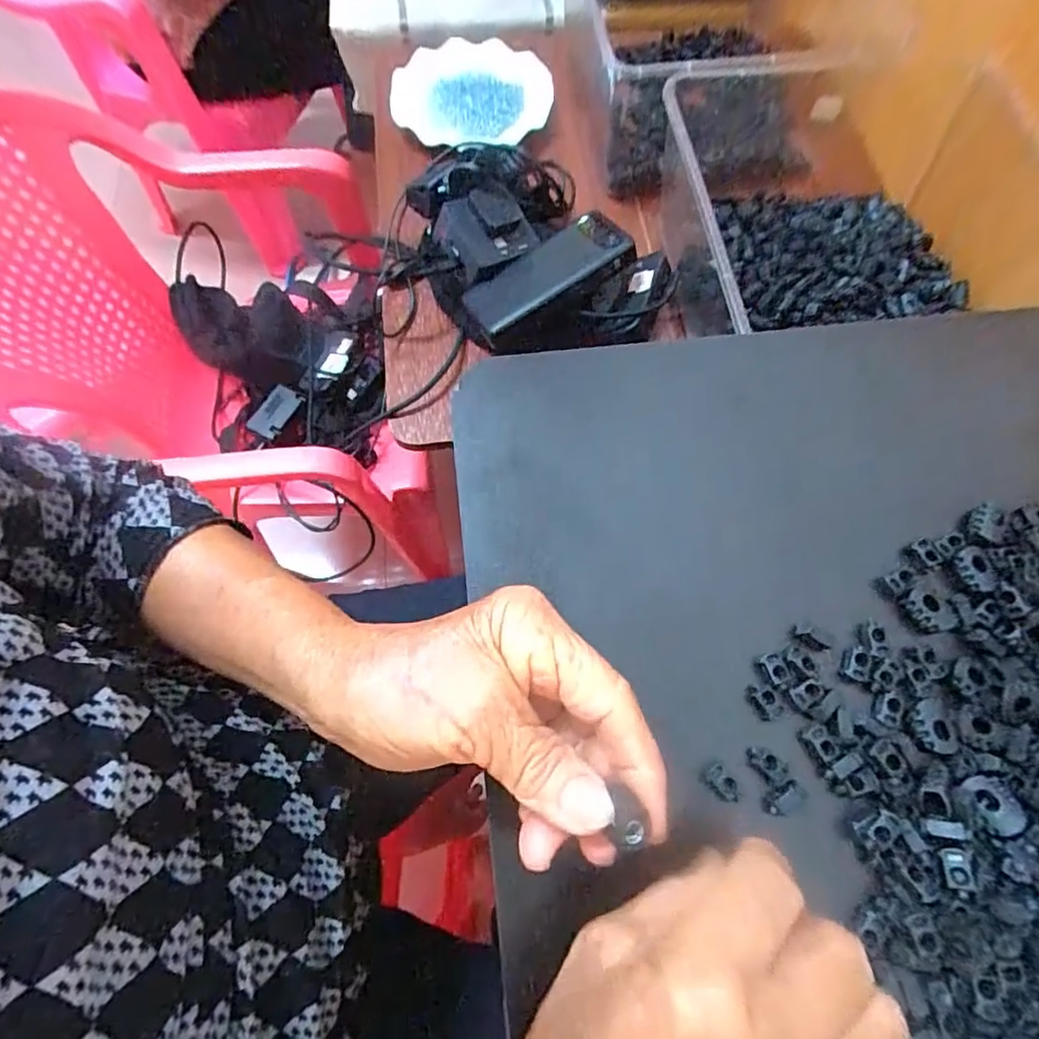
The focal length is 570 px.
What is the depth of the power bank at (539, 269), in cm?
53.7
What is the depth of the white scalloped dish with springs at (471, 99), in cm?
69.8
